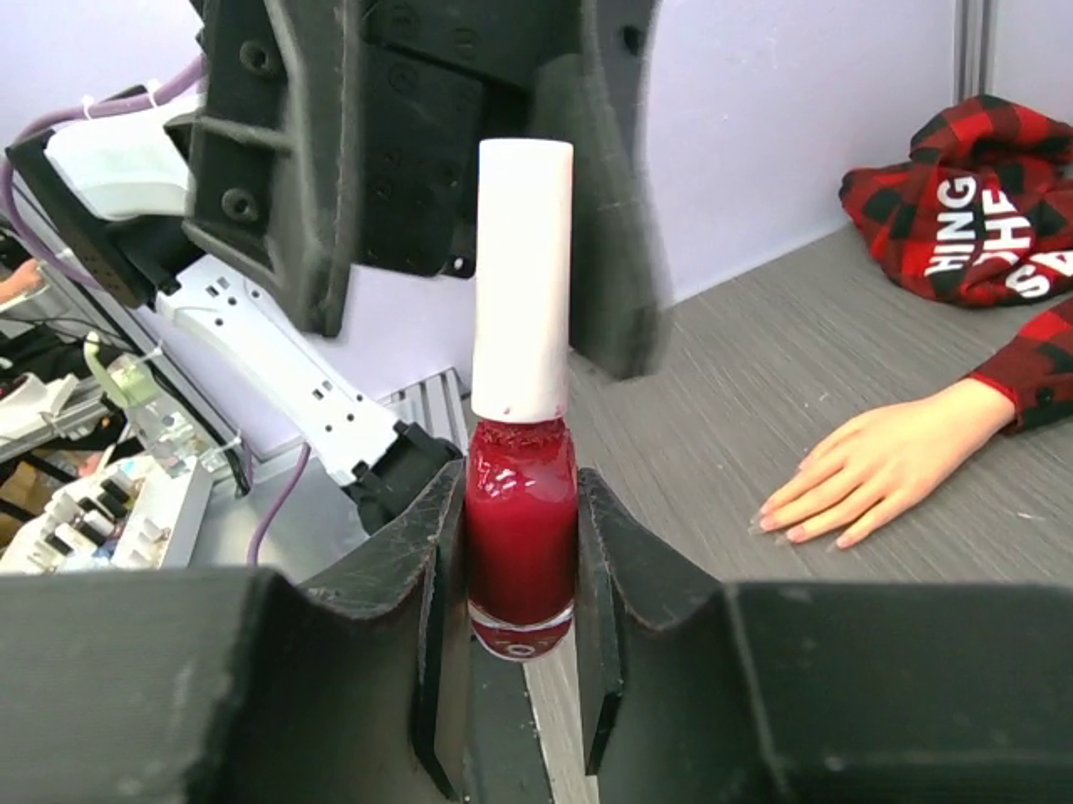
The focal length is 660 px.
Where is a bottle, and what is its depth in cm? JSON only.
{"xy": [523, 468], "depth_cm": 10.9}
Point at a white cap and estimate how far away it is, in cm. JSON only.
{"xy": [523, 175], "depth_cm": 9.2}
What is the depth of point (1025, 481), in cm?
46.8
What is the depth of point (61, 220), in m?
0.41
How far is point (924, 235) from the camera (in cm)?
65.2
